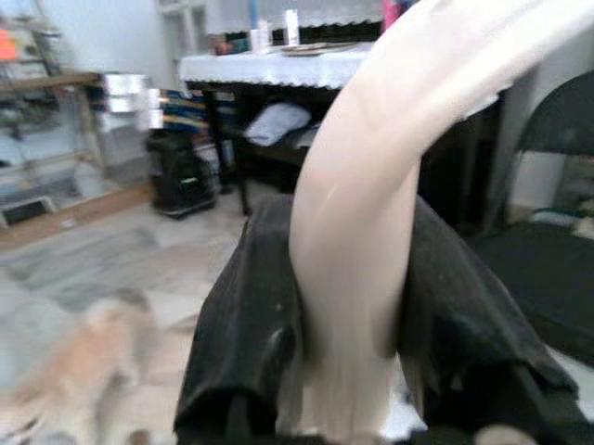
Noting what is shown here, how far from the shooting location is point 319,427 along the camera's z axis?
79mm

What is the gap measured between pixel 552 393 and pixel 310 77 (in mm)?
1278

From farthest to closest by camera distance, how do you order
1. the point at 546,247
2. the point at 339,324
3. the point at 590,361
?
the point at 546,247, the point at 590,361, the point at 339,324

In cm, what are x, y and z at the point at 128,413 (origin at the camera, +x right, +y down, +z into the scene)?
(-41.6, 48.5, 89.1)

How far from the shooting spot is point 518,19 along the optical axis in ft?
0.211

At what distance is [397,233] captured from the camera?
0.061 metres

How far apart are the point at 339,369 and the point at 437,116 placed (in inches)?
2.08

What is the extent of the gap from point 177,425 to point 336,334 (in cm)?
3.4

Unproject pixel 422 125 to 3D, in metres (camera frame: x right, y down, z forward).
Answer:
(0.024, -0.018, 0.073)

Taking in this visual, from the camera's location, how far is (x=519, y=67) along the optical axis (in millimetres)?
69

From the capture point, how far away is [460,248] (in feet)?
0.218

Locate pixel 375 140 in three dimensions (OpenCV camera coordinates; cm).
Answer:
(1.5, -1.5, 7.4)

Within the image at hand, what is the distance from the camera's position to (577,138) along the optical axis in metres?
0.807

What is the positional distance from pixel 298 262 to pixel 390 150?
30 millimetres

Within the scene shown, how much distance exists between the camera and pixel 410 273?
0.212ft

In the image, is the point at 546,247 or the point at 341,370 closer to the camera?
the point at 341,370

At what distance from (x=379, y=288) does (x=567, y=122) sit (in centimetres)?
97.7

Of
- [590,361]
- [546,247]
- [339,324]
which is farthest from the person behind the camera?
[546,247]

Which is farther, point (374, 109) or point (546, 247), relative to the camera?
point (546, 247)

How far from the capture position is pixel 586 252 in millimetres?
800

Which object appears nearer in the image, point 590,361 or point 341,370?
point 341,370

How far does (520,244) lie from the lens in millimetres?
824

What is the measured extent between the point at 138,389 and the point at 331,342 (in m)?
1.064
